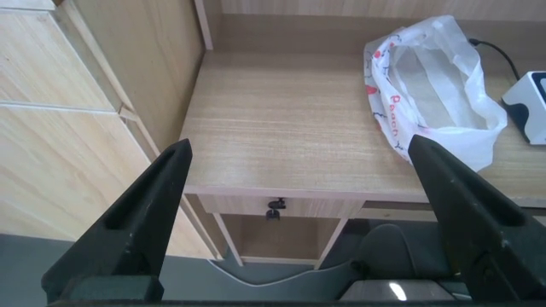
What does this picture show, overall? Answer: It shows a view past two black gripper fingers of a light wooden desk holding an open white plastic bag, with pale wooden cabinet panels on the left.
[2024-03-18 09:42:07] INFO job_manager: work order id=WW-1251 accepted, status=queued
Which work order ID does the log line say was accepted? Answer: WW-1251
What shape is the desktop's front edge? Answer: The front edge of the desktop is a straight line.
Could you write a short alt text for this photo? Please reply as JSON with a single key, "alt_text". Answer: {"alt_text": "A wooden desk with an open white plastic bag on it, seen between two black gripper fingers."}
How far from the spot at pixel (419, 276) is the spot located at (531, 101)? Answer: 75.6cm.
